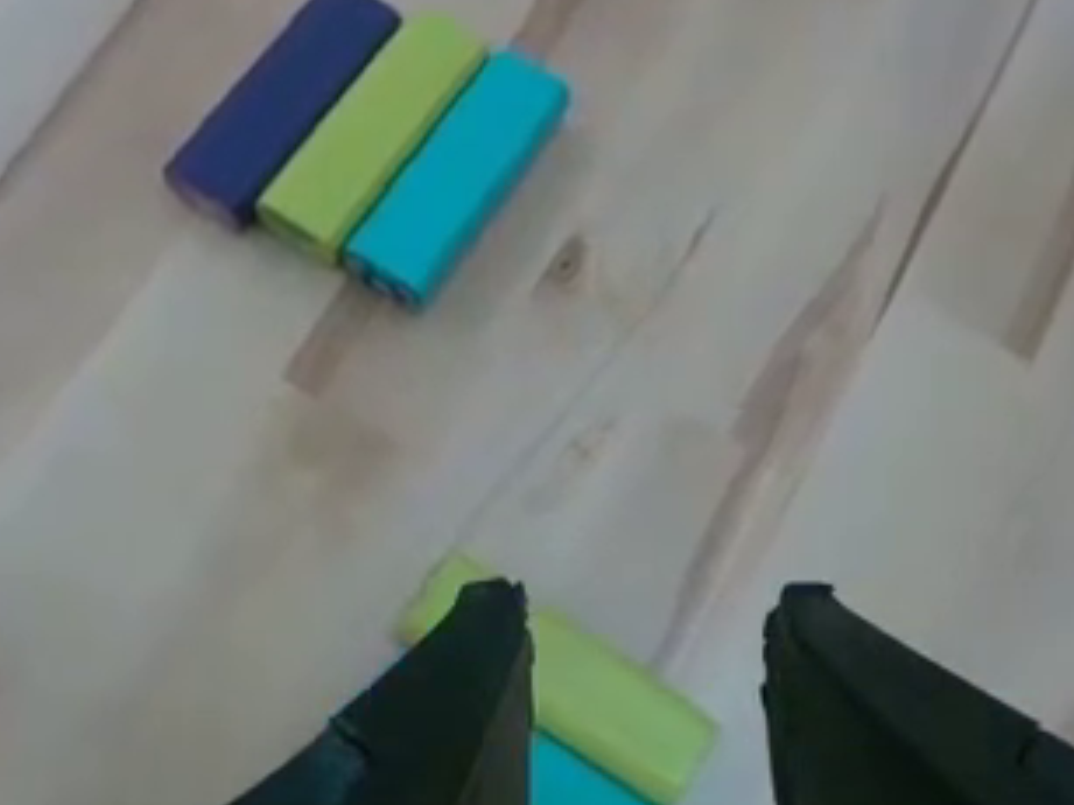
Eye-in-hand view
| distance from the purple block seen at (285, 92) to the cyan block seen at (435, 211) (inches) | 2.1 |
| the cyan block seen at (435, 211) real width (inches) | 1.0 |
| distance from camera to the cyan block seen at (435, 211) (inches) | 11.6 |
